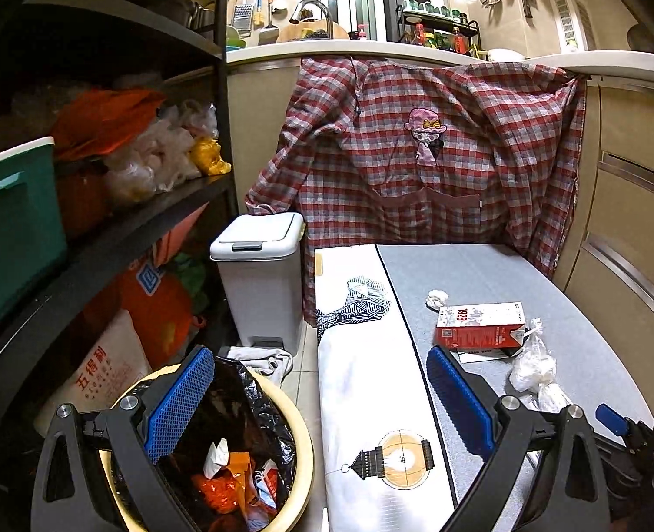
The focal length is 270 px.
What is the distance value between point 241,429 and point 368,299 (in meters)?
0.292

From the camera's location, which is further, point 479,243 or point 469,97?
point 479,243

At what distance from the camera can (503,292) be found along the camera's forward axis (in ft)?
1.391

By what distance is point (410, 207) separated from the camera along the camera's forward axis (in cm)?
67.3

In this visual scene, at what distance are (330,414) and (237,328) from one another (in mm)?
463

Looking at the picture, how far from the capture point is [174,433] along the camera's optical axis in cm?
6.6

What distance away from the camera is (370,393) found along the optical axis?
0.270m

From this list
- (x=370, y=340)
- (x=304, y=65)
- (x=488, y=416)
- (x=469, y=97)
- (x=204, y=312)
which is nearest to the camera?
(x=488, y=416)

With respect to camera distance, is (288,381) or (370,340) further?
(288,381)

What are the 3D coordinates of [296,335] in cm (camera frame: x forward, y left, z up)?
(69.4, 8.1, -18.4)

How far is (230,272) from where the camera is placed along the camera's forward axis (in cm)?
56.9

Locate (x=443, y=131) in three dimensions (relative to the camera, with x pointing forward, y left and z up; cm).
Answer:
(55.1, -28.6, 33.0)

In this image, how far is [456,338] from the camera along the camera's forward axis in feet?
0.996

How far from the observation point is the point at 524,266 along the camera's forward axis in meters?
0.506

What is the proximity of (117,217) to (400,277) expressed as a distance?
533mm

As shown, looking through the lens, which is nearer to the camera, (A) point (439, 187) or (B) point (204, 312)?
(A) point (439, 187)

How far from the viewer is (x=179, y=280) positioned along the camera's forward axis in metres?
0.596

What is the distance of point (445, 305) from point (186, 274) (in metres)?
0.623

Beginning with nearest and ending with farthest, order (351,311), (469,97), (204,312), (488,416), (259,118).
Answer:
(488,416) → (351,311) → (469,97) → (259,118) → (204,312)

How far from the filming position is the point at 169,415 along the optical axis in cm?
6.6

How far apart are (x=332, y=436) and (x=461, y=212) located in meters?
0.582

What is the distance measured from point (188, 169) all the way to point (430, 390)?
0.707 m

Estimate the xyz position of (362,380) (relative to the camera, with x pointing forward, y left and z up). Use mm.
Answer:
(288, -42, -132)
